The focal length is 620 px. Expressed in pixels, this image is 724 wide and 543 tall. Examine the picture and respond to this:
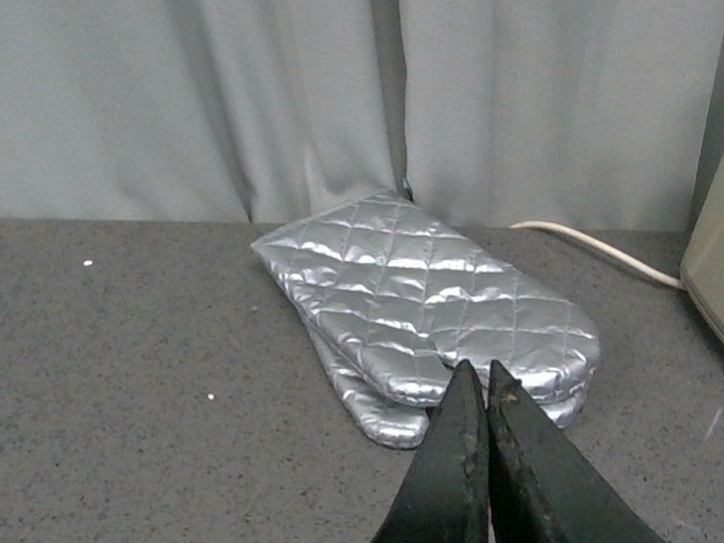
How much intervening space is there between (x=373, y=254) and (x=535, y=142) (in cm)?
17.9

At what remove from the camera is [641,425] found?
0.397 m

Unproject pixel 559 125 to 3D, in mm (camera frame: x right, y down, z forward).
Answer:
(172, -127, 522)

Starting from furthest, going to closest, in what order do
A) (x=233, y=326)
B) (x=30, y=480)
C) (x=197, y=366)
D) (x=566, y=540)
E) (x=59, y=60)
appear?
1. (x=59, y=60)
2. (x=233, y=326)
3. (x=197, y=366)
4. (x=30, y=480)
5. (x=566, y=540)

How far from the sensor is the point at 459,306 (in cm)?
44.1

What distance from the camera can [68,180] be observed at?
59.2 cm

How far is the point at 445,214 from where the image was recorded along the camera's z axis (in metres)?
0.578

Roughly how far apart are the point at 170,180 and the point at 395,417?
33.2 cm

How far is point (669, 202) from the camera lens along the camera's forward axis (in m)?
0.549

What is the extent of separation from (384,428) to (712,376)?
24.8 centimetres

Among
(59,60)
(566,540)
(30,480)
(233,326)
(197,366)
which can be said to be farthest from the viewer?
(59,60)

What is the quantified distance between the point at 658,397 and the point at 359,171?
0.313 meters

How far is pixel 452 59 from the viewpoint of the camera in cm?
47.9

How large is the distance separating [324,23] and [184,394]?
0.965 ft

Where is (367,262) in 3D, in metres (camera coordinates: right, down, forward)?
(0.005, -0.007, 0.493)

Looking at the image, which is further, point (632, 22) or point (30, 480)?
point (632, 22)

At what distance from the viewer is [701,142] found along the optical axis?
506 millimetres

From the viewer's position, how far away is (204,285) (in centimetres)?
52.8

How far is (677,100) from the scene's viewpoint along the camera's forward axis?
485mm

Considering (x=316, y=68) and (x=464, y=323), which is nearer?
(x=464, y=323)

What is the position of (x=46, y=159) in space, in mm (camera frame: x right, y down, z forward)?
(-285, -102, 579)

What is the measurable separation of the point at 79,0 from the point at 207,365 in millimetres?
297
